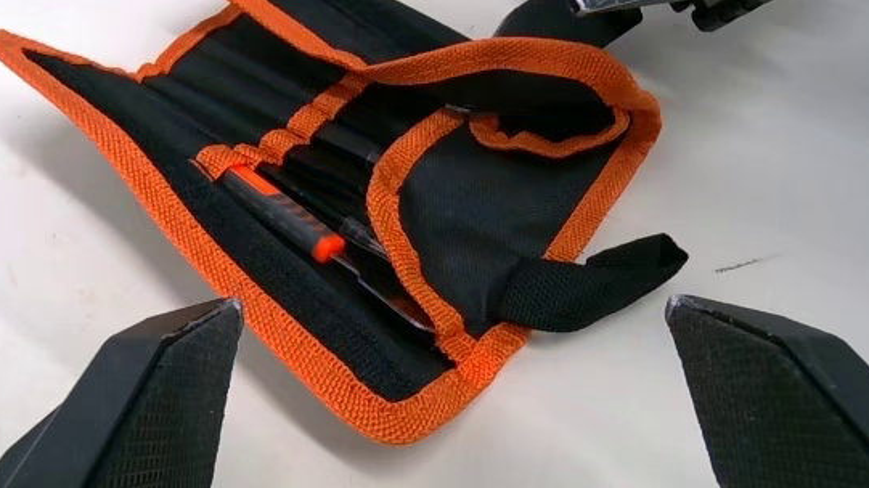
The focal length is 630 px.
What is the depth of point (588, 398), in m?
0.152
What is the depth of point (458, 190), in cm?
19.0
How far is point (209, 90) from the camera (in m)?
0.211
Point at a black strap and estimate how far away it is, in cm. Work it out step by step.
Location: (588, 281)
Edge pixels: (495, 306), (678, 270)
Span in pixels = √((678 − 495)² + (306 − 270)²) = 187 px
Actual span ≈ 5.1 cm
Depth = focal length × actual span / span in pixels = 630 × 5.1 / 187 = 17.2 cm
